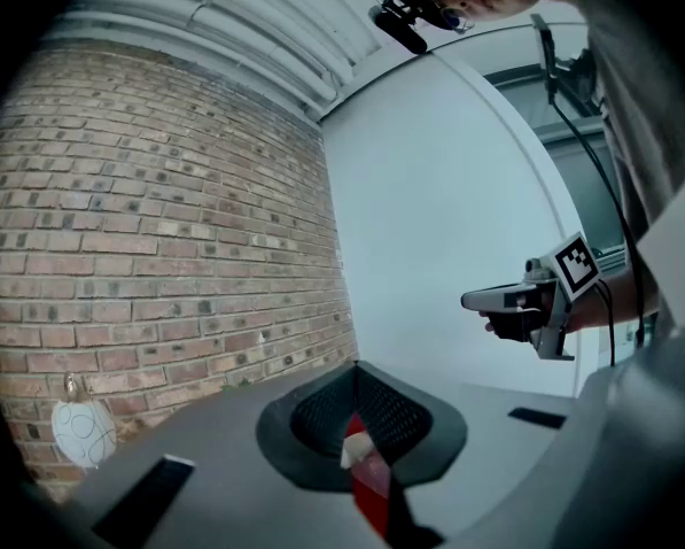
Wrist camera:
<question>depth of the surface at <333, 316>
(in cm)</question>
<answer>85.9cm</answer>
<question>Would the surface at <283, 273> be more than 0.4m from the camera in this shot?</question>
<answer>Yep</answer>
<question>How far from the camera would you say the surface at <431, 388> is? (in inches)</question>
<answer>26.7in</answer>
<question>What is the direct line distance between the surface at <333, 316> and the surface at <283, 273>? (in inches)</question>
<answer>13.0in</answer>
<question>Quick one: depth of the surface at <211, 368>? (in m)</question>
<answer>0.410m</answer>
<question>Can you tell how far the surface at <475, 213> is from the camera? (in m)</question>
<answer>0.598m</answer>
